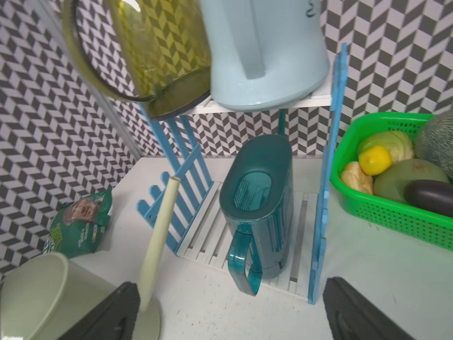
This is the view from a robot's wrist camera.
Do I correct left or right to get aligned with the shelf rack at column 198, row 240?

left

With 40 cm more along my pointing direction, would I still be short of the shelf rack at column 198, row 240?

no

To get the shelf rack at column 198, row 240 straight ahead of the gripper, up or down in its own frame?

down

